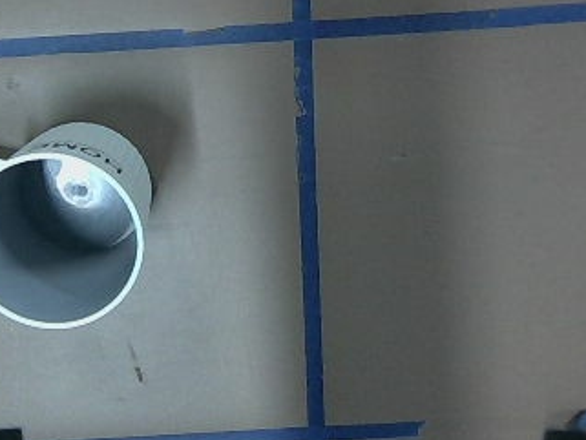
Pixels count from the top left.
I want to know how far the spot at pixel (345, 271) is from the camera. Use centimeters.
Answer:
Its depth is about 49.4 cm.
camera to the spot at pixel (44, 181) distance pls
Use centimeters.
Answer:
Roughly 45.9 cm.
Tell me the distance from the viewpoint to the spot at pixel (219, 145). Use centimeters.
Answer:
About 46.6 cm from the camera.
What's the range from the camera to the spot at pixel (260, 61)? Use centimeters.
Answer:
45.5 cm from the camera.
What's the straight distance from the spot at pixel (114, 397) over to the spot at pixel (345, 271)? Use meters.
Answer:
About 0.156 m.
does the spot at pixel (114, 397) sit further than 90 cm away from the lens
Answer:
No.
